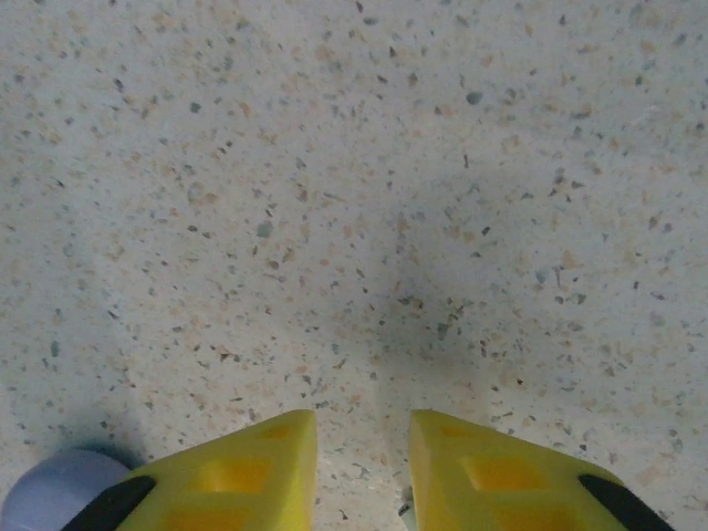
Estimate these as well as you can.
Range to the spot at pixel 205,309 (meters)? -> 0.126 m.
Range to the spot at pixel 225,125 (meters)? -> 0.118 m.
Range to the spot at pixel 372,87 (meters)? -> 0.108 m.
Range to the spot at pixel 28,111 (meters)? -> 0.132 m.
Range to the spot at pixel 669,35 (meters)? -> 0.092 m.
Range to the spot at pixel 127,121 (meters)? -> 0.124 m.
